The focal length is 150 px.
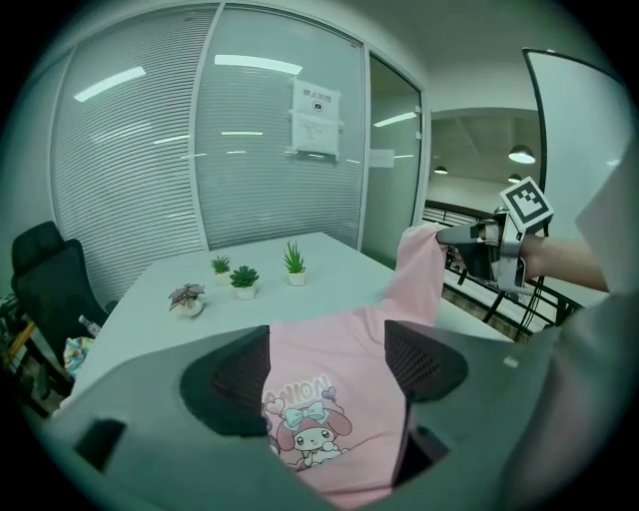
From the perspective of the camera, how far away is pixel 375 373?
0.642ft

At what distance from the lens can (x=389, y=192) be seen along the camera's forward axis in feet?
4.968

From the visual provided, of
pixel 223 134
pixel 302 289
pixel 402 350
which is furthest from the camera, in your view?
pixel 223 134

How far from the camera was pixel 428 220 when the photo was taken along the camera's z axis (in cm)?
176.5

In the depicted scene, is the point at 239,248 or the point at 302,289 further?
the point at 239,248

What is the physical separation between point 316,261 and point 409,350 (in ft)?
1.734

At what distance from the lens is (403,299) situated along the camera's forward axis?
294 millimetres

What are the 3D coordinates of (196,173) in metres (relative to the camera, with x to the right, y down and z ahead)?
(-0.633, -0.396, 0.562)

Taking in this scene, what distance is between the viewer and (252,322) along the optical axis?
307 millimetres

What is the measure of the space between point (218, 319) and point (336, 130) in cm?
114.9

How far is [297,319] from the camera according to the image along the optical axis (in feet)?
1.055

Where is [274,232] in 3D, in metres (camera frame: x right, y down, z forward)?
(-0.305, -0.128, 0.891)

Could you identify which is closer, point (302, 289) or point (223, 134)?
point (302, 289)

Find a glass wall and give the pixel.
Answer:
(271, 151)

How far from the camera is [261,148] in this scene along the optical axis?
68.1 cm

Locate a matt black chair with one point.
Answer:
(50, 284)

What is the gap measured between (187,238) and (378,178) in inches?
66.67

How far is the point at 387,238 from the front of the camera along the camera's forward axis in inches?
66.81

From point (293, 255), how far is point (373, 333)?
0.283m
